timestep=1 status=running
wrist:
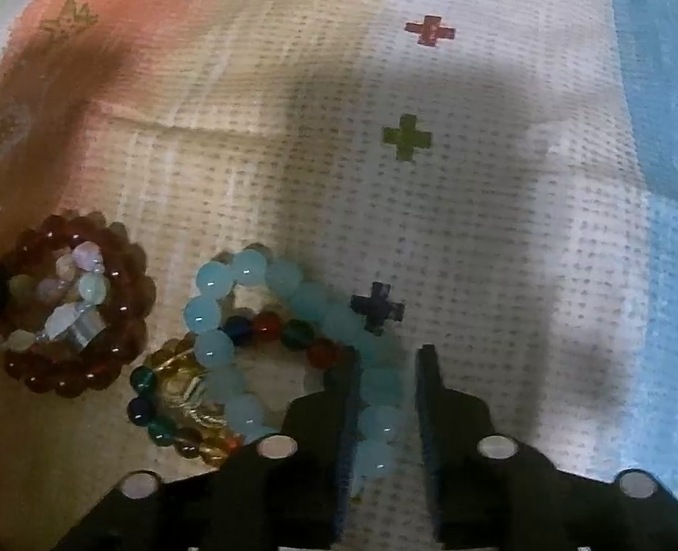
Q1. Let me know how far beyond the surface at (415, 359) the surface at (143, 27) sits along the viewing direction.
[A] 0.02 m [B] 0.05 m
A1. B

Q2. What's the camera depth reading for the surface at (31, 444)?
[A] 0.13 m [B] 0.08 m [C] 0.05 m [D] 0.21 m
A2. A

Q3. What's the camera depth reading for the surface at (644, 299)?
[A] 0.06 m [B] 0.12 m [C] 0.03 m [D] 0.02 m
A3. B

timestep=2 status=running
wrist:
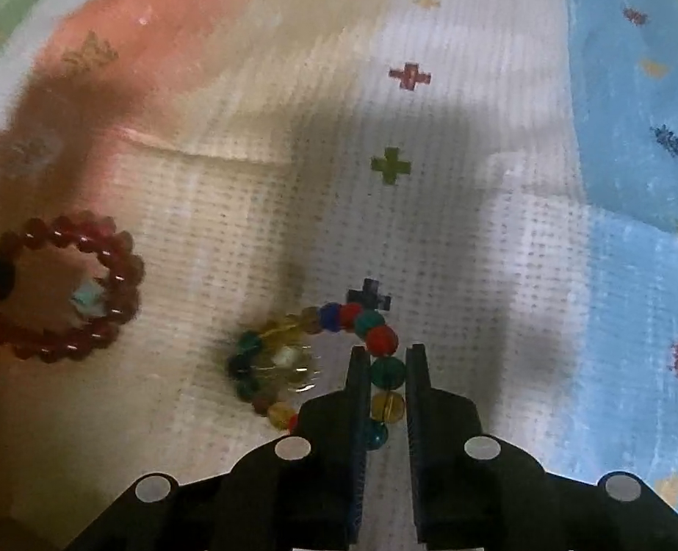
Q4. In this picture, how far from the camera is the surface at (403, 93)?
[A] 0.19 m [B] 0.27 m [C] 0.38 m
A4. A

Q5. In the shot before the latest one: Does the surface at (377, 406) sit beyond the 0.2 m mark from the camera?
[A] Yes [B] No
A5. B

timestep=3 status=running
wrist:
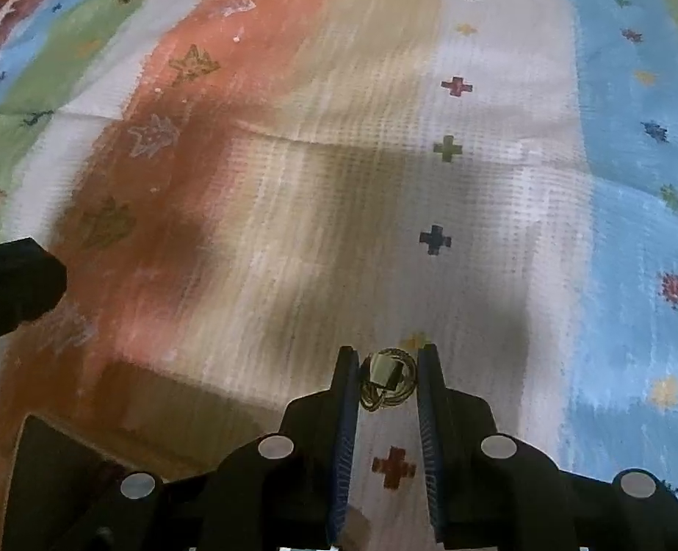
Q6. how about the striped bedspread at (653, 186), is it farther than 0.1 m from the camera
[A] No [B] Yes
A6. B

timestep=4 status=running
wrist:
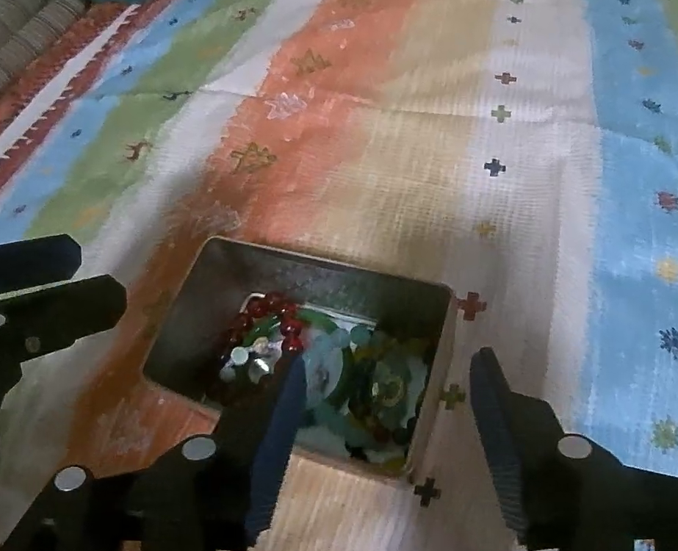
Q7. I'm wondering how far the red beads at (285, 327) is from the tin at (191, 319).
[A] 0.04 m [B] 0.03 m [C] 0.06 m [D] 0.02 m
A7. C

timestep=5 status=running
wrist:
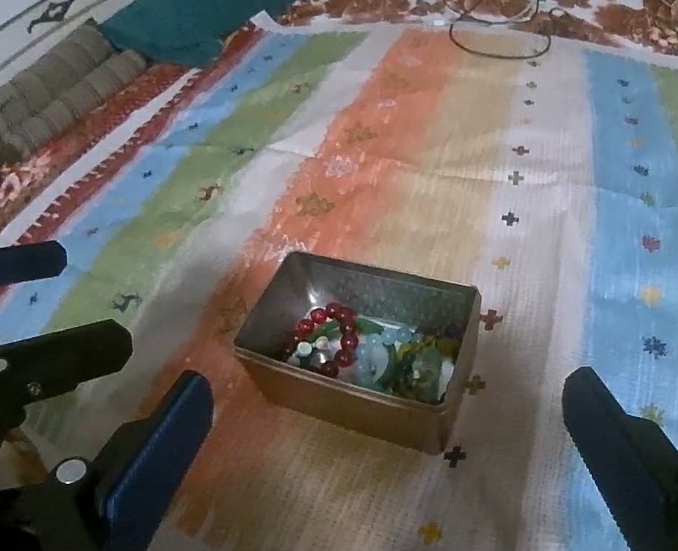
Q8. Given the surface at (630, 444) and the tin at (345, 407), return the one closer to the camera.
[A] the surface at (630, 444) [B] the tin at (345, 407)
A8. A

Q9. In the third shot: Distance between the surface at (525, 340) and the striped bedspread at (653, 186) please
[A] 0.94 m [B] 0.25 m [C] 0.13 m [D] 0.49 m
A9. C

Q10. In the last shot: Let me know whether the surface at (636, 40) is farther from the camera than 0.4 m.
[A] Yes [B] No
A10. A

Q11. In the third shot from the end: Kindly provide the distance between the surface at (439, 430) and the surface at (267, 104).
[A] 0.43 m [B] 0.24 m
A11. B

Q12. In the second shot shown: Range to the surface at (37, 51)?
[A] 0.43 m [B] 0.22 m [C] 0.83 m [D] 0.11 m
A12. B

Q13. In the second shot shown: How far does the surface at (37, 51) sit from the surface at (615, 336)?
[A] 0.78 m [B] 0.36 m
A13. B

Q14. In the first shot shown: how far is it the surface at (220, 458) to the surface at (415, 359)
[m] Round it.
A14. 0.07 m

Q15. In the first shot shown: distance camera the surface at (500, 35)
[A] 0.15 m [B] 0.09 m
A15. A

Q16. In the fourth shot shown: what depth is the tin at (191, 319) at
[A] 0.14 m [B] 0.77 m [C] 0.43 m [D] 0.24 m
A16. D

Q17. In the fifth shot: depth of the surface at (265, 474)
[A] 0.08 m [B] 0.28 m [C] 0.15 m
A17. B

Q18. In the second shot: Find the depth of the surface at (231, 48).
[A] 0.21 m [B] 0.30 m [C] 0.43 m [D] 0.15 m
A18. A

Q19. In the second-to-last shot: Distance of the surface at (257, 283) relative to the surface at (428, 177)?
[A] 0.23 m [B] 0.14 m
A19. B

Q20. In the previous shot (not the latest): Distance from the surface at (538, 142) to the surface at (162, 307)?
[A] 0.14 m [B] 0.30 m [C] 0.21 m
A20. B

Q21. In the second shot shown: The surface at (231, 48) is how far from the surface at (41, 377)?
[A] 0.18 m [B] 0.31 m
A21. A

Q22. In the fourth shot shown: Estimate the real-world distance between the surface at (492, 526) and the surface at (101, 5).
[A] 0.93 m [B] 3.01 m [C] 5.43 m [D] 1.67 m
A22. A

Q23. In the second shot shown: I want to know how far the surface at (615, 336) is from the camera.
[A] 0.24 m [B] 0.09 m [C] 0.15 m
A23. C

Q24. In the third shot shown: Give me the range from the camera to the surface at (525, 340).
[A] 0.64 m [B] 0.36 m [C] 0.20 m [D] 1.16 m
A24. C

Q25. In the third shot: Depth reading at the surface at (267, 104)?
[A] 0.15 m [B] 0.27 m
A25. B

